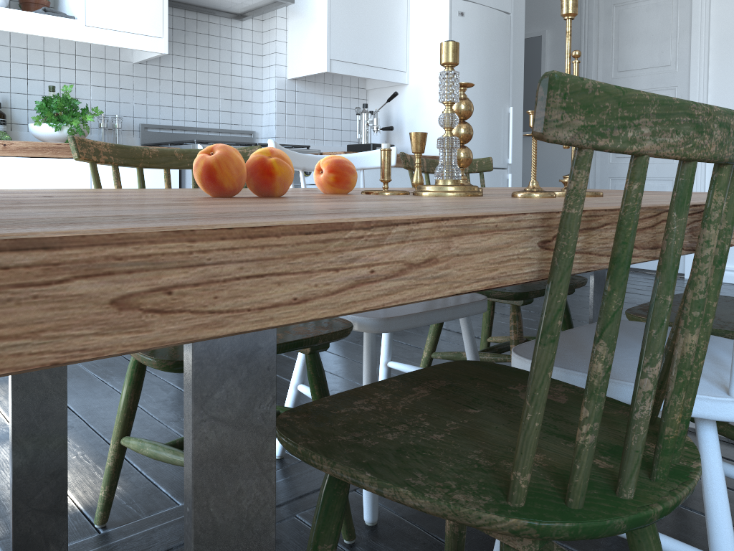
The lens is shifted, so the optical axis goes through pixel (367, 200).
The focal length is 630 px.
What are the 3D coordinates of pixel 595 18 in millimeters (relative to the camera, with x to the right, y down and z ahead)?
(1950, -1552, 5390)

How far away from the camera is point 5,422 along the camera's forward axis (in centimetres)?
190

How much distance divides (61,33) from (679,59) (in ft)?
14.4

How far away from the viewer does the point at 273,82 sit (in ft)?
12.2

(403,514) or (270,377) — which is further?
(403,514)

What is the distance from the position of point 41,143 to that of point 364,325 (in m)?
1.82

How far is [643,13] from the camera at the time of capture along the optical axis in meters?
5.14

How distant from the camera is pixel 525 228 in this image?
54 cm

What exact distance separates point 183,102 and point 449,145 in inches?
101

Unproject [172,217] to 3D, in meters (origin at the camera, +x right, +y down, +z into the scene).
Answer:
(-0.14, 0.01, 0.45)

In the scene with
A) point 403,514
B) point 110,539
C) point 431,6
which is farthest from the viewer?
point 431,6

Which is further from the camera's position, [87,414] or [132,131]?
[132,131]

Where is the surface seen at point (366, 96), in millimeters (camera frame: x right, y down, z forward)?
(-2, -688, 4194)

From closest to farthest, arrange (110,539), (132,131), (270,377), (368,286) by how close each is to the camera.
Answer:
(368,286), (270,377), (110,539), (132,131)

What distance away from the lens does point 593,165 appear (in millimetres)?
5442

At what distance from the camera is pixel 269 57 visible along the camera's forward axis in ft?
12.4

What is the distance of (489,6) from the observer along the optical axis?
3.92m

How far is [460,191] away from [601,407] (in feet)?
2.23

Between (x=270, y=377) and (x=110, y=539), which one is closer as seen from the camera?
(x=270, y=377)

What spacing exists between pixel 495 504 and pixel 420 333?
2473mm

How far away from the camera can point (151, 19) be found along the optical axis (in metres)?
2.97

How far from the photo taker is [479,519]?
1.90ft

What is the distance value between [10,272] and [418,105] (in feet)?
12.0
